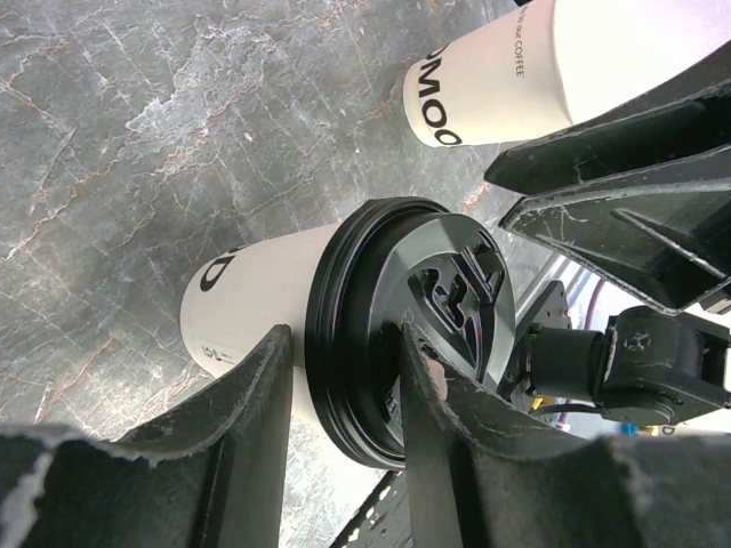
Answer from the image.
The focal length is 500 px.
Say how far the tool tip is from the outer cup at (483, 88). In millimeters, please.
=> 208
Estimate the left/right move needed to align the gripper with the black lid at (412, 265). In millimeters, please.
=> right: 20
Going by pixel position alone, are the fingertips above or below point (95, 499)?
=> above
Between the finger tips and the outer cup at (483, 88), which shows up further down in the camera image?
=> the finger tips
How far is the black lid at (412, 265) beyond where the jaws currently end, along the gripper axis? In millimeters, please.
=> 12
